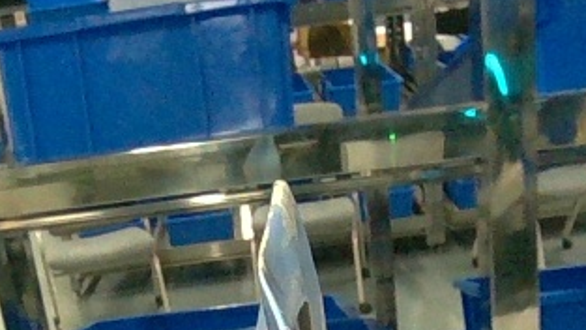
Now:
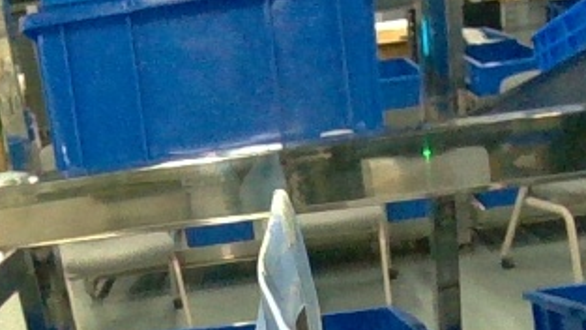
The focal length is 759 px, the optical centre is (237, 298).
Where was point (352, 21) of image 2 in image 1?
[266, 38]
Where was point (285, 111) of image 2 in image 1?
[211, 115]
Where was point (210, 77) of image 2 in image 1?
[146, 86]
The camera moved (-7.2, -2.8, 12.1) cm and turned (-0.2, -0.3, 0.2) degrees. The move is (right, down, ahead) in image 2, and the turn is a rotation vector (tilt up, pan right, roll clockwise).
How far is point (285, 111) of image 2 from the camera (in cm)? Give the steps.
Same point in image 1: (211, 115)
Lens distortion: small
Corrected for the turn = (211, 115) rotated by (0.2, 0.3, -0.2) degrees = (214, 112)
Disparity in x = 214 - 285 = -71 px
Pixels from centre = 214 - 237 = -23 px
Depth = (focal length · move right - pixels from centre · move ahead) / disparity = (759 · (-7.2) - (-23) · 12.1) / (-71) = (-5464.8 - (-278.3)) / (-71) = -5186.5 / (-71) = 73.0 cm
